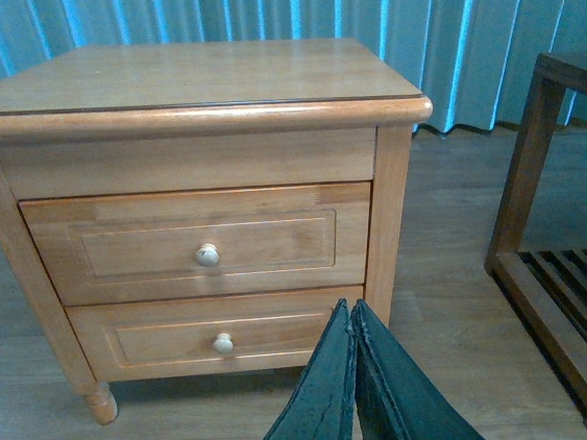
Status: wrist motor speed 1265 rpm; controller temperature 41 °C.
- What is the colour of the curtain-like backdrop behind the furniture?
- Blue
- If I'm looking through this camera, how far away is the point at 211,251? Give it in inches. Format: JSON
- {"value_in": 18.1}
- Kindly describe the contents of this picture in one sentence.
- A light wooden cabinet with two closed drawers and round knobs stands on a greyish wood-look floor before a blue curtain-like backdrop, with a dark slatted piece of furniture at the right and a dark pointed object in the foreground.
- Depth-wise, the taller drawer seen at 197,242 or the point at 480,77: which comes first? Format: JSON
- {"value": "taller drawer seen at 197,242"}
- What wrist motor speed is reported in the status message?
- 1265 rpm
- Can you tell how far the shorter drawer seen at 218,336 is from the camera? Give it in inches. Format: JSON
- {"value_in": 21.9}
- What's the z-distance of the point at 497,401 from the camera? Give it in inches. Format: JSON
- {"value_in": 25.8}
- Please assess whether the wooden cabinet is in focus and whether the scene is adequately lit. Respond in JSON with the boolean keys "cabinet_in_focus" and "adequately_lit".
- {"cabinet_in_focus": true, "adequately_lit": true}
